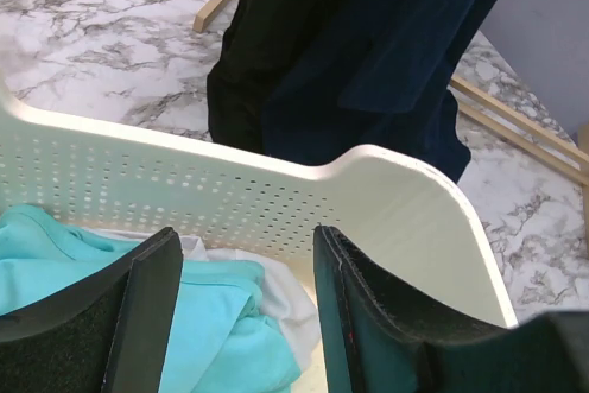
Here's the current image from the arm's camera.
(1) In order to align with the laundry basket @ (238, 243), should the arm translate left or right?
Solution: left
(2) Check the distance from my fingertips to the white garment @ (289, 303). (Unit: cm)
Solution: 23.8 centimeters
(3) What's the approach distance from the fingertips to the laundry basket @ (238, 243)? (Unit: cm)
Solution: 12.0 centimeters
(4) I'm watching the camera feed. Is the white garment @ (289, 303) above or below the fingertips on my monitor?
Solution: below
